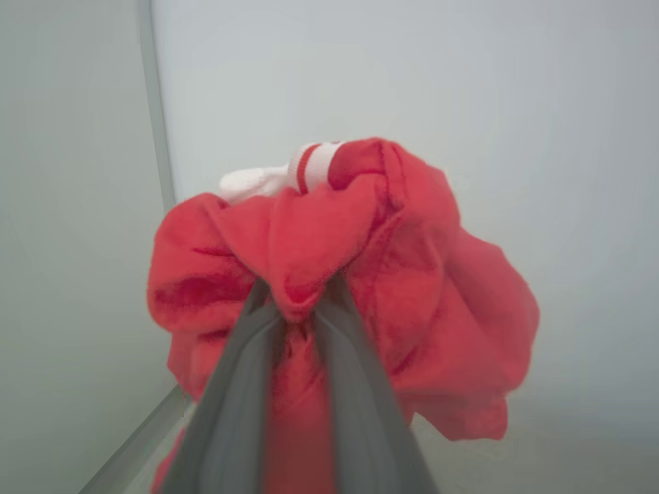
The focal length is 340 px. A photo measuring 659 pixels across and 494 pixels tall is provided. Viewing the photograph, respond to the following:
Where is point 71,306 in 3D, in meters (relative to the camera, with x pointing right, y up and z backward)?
(-0.383, -0.089, -0.473)

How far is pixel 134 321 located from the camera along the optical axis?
0.59 m

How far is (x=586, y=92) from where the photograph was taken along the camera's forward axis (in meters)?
0.41

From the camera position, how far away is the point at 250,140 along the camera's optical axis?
590 millimetres

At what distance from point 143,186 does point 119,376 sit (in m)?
0.34

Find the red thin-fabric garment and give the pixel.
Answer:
(426,287)

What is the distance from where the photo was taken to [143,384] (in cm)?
62.4

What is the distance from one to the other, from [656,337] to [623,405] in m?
0.13

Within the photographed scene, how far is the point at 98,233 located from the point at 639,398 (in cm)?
87.5

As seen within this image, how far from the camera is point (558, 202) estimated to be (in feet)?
1.51

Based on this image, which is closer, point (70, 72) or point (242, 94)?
point (70, 72)

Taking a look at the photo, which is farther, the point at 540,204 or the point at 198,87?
the point at 198,87

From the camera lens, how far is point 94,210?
480mm

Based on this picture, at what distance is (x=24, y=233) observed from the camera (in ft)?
1.30

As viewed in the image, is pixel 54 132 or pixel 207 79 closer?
pixel 54 132

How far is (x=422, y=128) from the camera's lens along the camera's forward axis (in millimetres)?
486

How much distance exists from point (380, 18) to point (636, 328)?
572 millimetres

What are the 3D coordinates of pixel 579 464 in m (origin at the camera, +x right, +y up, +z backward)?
(0.270, -0.236, -0.364)
